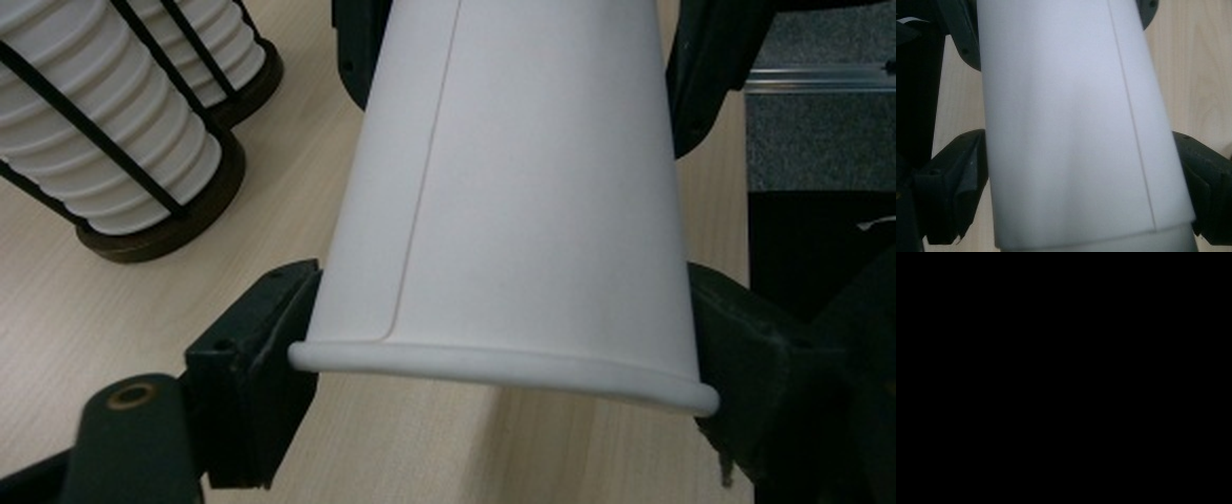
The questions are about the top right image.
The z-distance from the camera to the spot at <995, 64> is 68 millimeters.
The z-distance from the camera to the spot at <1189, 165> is 77 millimeters.
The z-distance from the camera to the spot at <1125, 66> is 68 millimeters.
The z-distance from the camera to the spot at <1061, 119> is 60 millimeters.
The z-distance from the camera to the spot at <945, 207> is 61 millimeters.
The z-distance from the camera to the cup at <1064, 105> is 61 millimeters.
